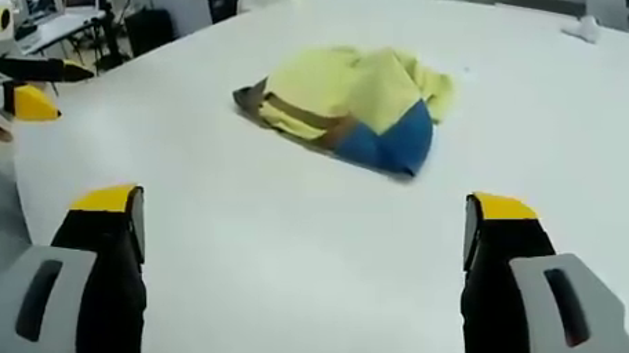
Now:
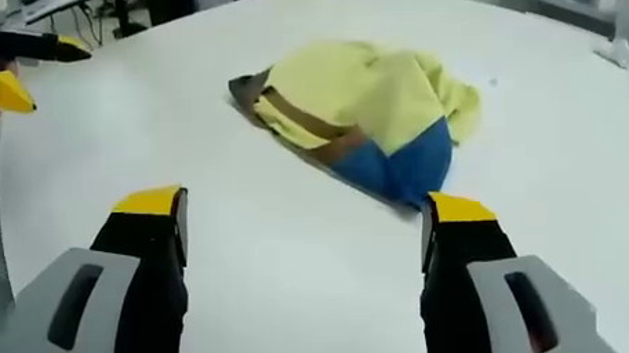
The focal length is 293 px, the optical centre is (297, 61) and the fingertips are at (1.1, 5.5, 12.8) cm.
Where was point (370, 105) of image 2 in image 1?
[358, 97]
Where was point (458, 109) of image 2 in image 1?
[435, 94]
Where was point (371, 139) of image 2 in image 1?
[363, 124]
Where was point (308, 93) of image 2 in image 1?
[303, 94]
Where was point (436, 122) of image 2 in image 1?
[416, 104]
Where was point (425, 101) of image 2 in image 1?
[405, 88]
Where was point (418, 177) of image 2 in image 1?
[407, 150]
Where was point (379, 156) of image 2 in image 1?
[371, 137]
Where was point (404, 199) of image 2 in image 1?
[398, 167]
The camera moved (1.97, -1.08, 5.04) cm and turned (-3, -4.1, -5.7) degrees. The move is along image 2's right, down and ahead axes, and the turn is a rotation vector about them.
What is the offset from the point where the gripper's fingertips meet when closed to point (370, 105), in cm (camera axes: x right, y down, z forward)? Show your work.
In image 1: (358, 97)
Lens distortion: small
With the camera's turn undone = (358, 97) rotated by (3, 4.1, 5.7) degrees = (377, 89)
Shift in y = 89 - 105 = -16 px
Pixels from centre = 89 - 61 = 28 px
Depth = (focal length * move down - pixels from centre * move ahead) / shift = (293 * (-1.08) - 28 * 5.04) / (-16) = (-316.44 - 141.12) / (-16) = -457.56 / (-16) = 28.6 cm
Right of the camera ≈ 7.4 cm
Down from the camera ≈ 4.5 cm
From the fingertips = (right, down, depth) - fingertips = (7.4, 4.5, 28.6) - (1.1, 5.5, 12.8) = (6.3, -1.0, 15.8) cm
Between the fingers? no
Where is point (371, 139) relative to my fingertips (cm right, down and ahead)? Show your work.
In image 1: (363, 124)
Lens distortion: small
With the camera's turn undone = (363, 124) rotated by (3, 4.1, 5.7) degrees = (379, 116)
Shift in y = 116 - 139 = -23 px
Pixels from centre = 116 - 61 = 55 px
Depth = (focal length * move down - pixels from centre * move ahead) / shift = (293 * (-1.08) - 55 * 5.04) / (-23) = (-316.44 - 277.2) / (-23) = -593.64 / (-23) = 25.8 cm
Right of the camera ≈ 6.9 cm
Down from the camera ≈ 7.3 cm
From the fingertips = (right, down, depth) - fingertips = (6.9, 7.3, 25.8) - (1.1, 5.5, 12.8) = (5.8, 1.8, 13.0) cm
Between the fingers? no
